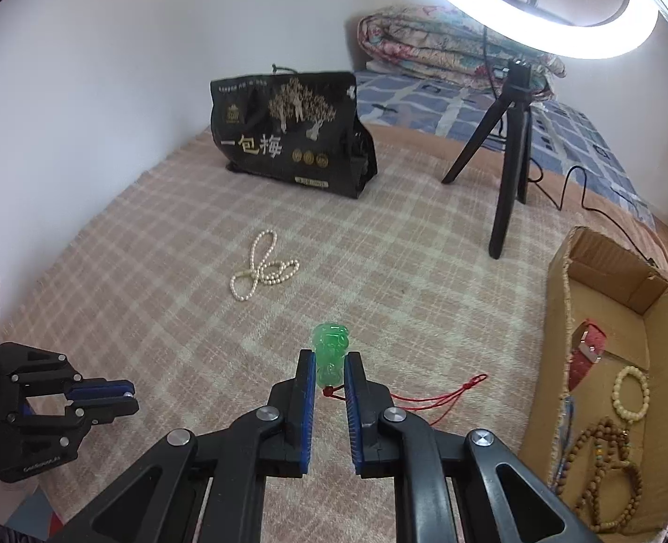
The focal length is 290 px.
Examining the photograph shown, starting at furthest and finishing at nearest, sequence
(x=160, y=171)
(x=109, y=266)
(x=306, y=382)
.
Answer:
(x=160, y=171) → (x=109, y=266) → (x=306, y=382)

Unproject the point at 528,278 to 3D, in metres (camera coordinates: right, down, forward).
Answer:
(0.195, 0.005, 0.242)

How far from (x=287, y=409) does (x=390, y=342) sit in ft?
0.476

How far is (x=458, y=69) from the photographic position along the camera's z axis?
0.753m

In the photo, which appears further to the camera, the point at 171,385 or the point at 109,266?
the point at 109,266

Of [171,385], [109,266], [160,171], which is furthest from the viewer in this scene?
[160,171]

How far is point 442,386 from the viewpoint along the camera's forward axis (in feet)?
0.609

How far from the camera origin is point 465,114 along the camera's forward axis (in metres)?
0.580

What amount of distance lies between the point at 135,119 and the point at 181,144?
134 millimetres

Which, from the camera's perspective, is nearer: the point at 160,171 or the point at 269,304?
the point at 269,304

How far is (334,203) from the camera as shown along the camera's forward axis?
13.05 inches

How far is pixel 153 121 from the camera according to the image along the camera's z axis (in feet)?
1.407

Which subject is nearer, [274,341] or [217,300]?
[274,341]

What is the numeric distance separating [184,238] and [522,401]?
38.1 centimetres

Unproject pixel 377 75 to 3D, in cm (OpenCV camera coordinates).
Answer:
(16.3, -71.8, 87.1)

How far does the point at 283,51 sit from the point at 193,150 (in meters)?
0.425

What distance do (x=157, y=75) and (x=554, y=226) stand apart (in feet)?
2.306

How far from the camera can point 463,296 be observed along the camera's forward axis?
23.5 cm

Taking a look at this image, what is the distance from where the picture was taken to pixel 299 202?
33.7cm

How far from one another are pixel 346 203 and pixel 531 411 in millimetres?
282

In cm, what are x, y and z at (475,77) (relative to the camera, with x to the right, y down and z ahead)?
(50.0, -68.4, 75.0)

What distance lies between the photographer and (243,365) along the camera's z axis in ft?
0.685

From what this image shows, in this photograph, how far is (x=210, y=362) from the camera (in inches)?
8.34
